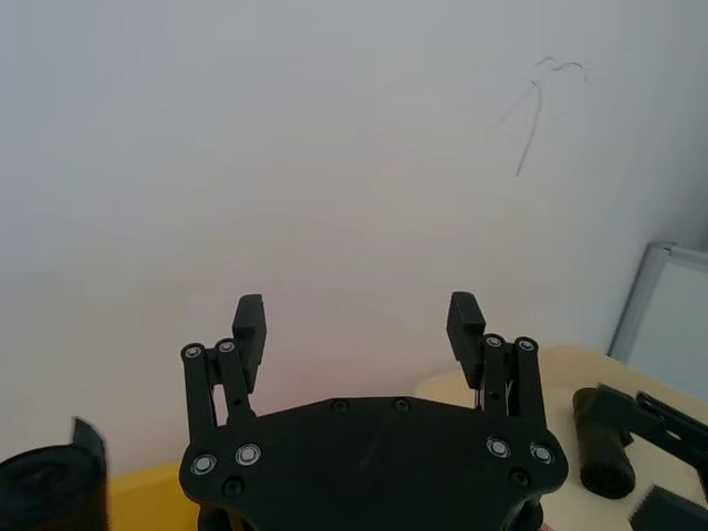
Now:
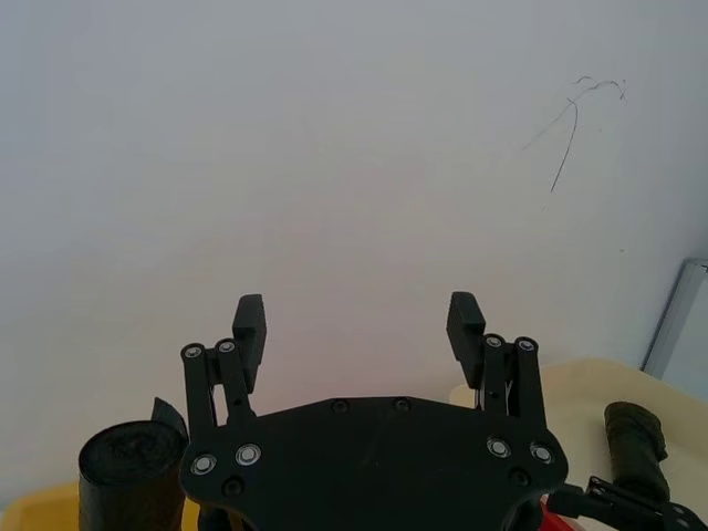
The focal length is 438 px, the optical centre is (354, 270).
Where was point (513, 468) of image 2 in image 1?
on the gripper
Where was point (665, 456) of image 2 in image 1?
[630, 441]
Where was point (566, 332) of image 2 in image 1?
[535, 319]
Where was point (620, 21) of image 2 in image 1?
[582, 0]
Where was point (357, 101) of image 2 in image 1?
[307, 82]
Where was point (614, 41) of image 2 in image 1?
[576, 21]
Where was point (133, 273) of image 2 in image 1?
[61, 275]
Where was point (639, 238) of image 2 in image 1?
[605, 223]
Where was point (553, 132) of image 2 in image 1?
[517, 115]
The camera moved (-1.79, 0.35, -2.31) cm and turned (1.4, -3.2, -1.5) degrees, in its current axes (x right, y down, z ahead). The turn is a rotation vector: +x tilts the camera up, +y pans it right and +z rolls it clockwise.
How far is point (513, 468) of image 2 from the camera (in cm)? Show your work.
Match in image 1: it moves with the camera, so can't triangulate
Depth by eye: about 9.8 cm
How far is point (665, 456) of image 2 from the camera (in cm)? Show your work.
Match in image 1: (630, 441)
Lens distortion: small
Without the rotation = (630, 441) rotated by (-1.4, 3.2, 1.5) degrees = (664, 468)
Parallax in y = 468 - 456 = 12 px
Pixels from centre = 468 - 270 = 198 px
Depth = (focal length * move down - pixels from centre * move ahead) / parallax = (438 * 0.35 - 198 * (-2.31)) / 12 = (153.3 - (-457.38)) / 12 = 610.68 / 12 = 50.9 cm
